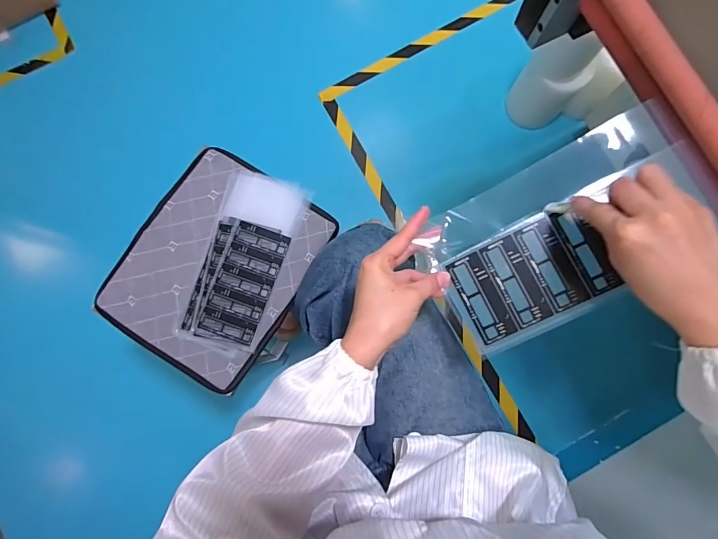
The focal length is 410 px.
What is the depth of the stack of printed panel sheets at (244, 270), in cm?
64.1
